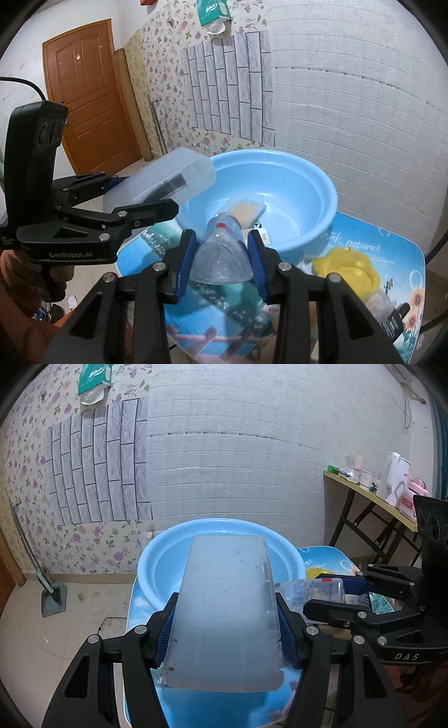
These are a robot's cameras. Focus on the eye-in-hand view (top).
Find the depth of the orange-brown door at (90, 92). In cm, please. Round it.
123cm
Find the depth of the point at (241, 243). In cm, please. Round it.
12cm
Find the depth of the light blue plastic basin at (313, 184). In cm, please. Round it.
27cm
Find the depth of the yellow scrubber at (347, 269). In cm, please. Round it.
15cm
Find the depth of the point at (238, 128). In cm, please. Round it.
94cm
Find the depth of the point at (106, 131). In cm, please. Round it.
159cm
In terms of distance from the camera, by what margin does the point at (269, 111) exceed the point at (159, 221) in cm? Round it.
61cm
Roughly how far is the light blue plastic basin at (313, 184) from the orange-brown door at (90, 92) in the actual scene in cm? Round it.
214cm
